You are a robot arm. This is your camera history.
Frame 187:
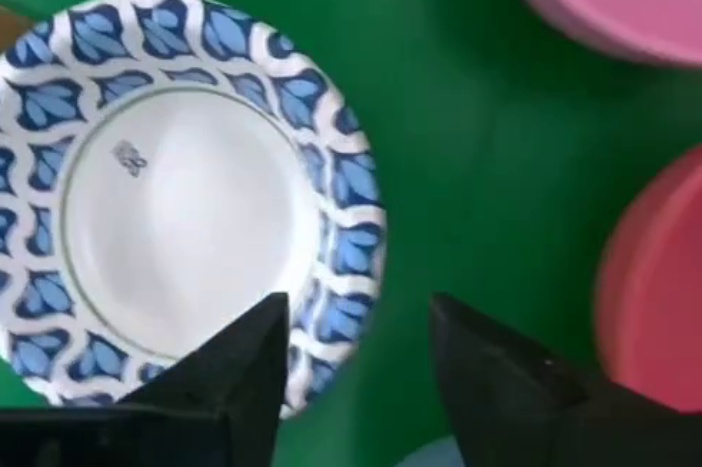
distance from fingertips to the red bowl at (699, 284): 16.3 centimeters
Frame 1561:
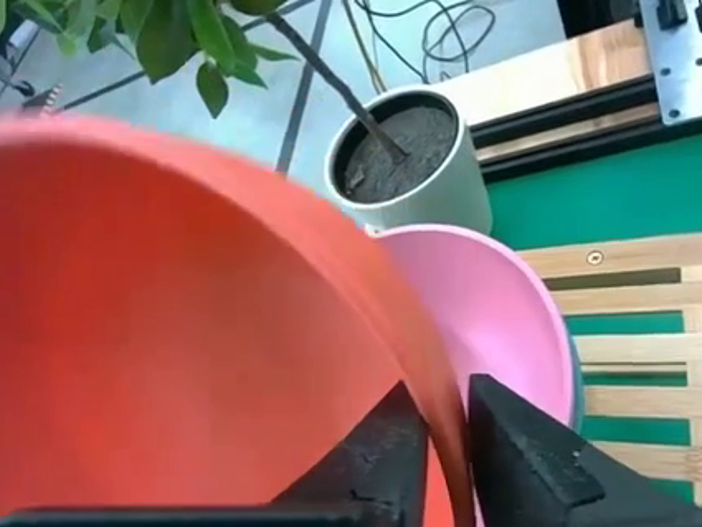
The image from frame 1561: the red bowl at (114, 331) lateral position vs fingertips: Left by 9.3 centimeters
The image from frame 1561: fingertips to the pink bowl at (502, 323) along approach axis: 13.8 centimeters
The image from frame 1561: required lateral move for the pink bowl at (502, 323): Right
